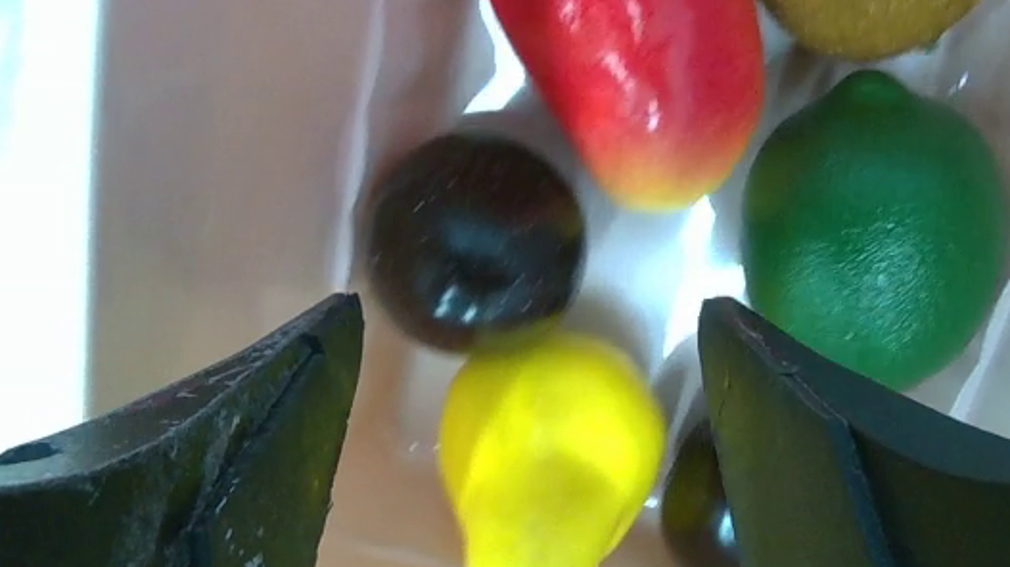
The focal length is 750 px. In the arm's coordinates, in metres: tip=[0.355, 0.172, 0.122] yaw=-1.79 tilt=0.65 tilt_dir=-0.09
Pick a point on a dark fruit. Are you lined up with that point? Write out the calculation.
Dark fruit: pixel (476, 242)
Spot straight below the gripper: (553, 230)
Offset right in the image: about -0.021 m
Offset up in the image: about -0.003 m
Image right, in the arm's axes = (cos(yaw), sin(yaw)) = (cos(-1.79), sin(-1.79)) = (-0.217, -0.976)
Image up, in the arm's axes = (-sin(yaw), cos(yaw)) = (0.976, -0.217)
Move = offset right * image right + offset up * image up = -0.021 * (-0.217, -0.976) + (-0.003) * (0.976, -0.217) = (0.002, 0.021) m
New position = tip + move = (0.355, 0.172) + (0.002, 0.021) = (0.357, 0.193) m
Length of the move = sqrt(0.002^2 + 0.021^2) = 0.021 m
Lined up (within 0.02 m)? 0.021 >= 0.02, so no
